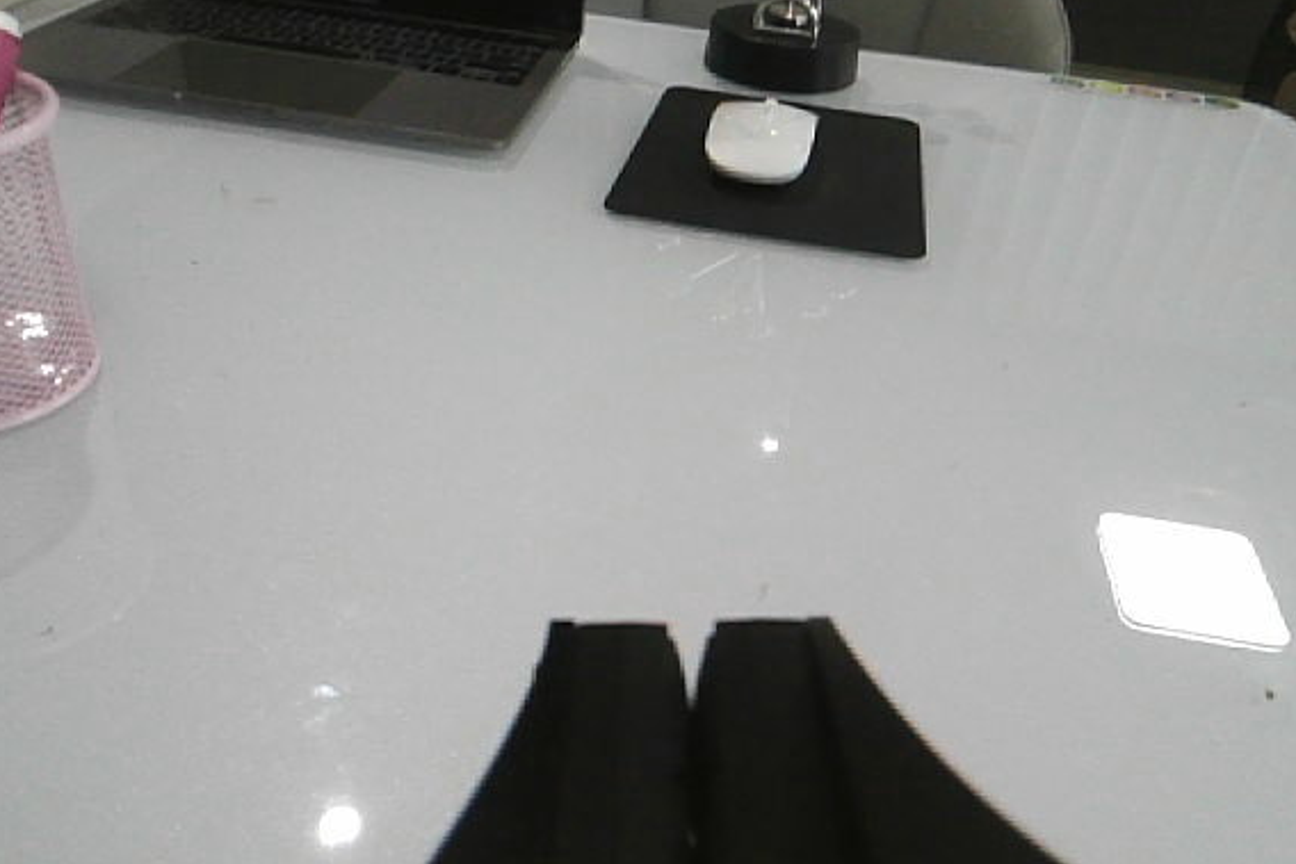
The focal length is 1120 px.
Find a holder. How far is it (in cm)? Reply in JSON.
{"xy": [23, 347], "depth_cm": 37.1}
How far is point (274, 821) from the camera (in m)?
0.267
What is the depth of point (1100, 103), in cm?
79.3
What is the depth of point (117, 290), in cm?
45.5
